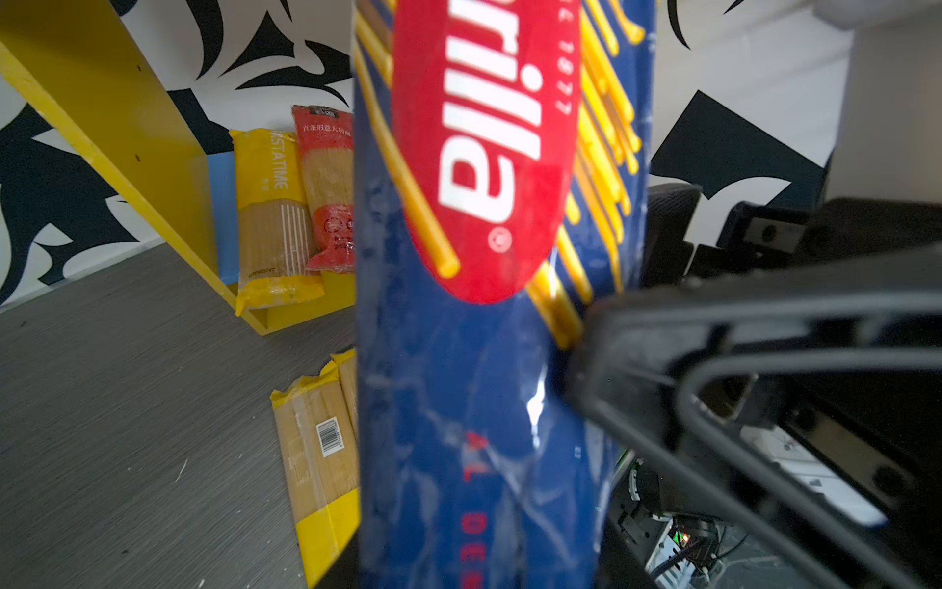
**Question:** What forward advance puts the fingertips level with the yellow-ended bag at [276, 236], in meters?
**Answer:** 0.293

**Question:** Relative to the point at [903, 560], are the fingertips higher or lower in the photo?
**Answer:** higher

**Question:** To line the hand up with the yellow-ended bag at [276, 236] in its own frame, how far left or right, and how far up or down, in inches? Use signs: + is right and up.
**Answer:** [-9.0, -1.4]

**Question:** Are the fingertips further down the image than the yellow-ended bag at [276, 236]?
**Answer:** yes

